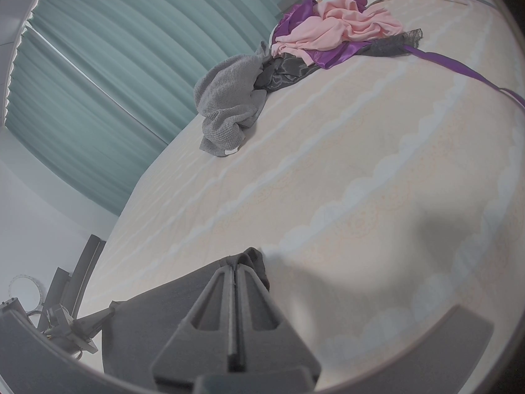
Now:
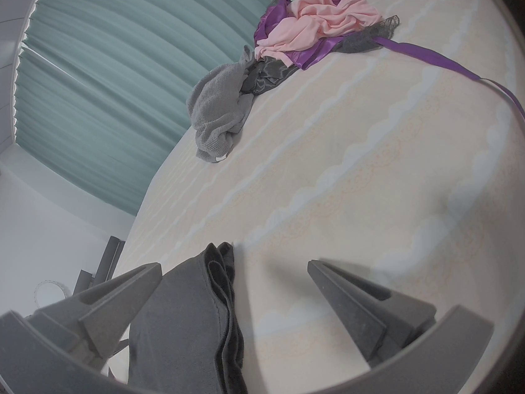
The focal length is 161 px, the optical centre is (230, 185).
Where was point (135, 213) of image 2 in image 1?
[119, 212]
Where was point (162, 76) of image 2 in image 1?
[163, 72]
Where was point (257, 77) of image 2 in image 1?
[273, 73]
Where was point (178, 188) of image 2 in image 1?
[173, 185]
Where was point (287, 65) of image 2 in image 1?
[307, 63]
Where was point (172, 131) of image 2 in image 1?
[166, 130]
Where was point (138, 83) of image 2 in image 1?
[137, 77]
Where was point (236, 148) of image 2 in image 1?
[250, 141]
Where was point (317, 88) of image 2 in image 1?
[347, 84]
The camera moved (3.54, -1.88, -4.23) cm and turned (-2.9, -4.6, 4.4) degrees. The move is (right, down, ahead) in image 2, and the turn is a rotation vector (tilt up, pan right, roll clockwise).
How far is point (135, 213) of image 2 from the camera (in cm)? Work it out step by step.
Same point in image 1: (119, 212)
Lens distortion: too large to triangulate
Depth by eye ≈ 240.6 cm
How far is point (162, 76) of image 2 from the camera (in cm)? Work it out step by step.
Same point in image 1: (163, 72)
Lens distortion: too large to triangulate
Depth by eye ≈ 118.4 cm
